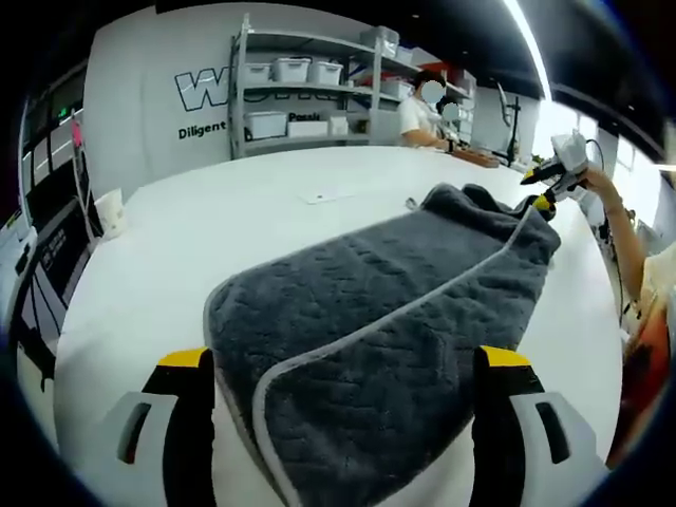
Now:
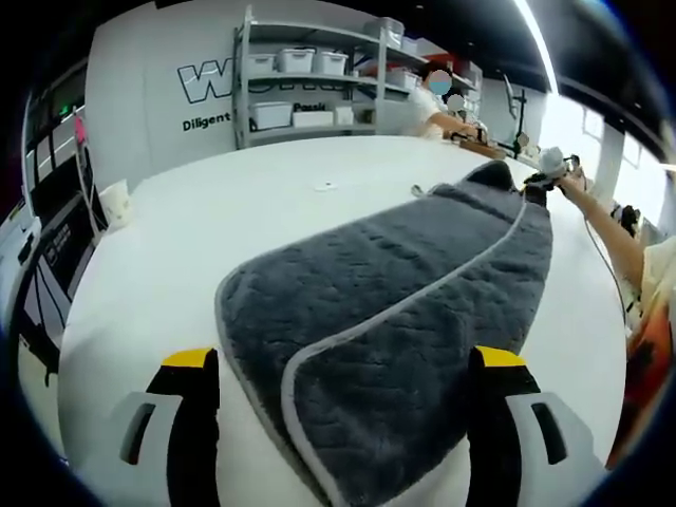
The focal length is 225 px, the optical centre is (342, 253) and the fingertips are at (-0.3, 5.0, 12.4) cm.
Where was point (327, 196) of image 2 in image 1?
[319, 209]
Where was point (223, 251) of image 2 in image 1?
[213, 263]
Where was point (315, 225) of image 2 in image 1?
[305, 238]
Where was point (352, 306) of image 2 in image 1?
[331, 323]
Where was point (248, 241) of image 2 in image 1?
[238, 253]
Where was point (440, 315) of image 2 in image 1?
[419, 334]
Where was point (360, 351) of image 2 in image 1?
[333, 369]
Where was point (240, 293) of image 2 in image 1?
[227, 305]
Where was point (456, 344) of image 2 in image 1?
[434, 365]
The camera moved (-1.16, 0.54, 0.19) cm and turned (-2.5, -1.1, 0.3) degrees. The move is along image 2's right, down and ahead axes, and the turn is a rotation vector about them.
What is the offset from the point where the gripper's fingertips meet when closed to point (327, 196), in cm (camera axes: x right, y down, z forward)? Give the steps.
Match in image 1: (319, 209)
Lens distortion: small
With the camera's turn undone = (319, 209) rotated by (2.5, 1.1, -0.3) degrees = (323, 199)
Shift in x = 323 - 327 = -4 px, too small to triangulate
Depth by eye: about 34.6 cm
Right of the camera = (x - centre x) * depth / focal length = (327 - 342) * 34.6 / 225 = -2.3 cm
Down from the camera = (y - centre y) * depth / focal length = (196 - 253) * 34.6 / 225 = -8.8 cm
From the fingertips = (right, down, depth) - fingertips = (-2.3, -8.8, 34.6) - (-0.3, 5.0, 12.4) = (-2.0, -13.8, 22.2) cm
Between the fingers? no
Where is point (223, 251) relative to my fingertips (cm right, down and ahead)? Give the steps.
Match in image 1: (213, 263)
Lens distortion: too large to triangulate
Depth by eye: about 22.6 cm
Right of the camera: about -13.3 cm
Down from the camera: about -0.2 cm
From the fingertips = (right, down, depth) - fingertips = (-13.3, -0.2, 22.6) - (-0.3, 5.0, 12.4) = (-13.0, -5.2, 10.2) cm
Between the fingers? no
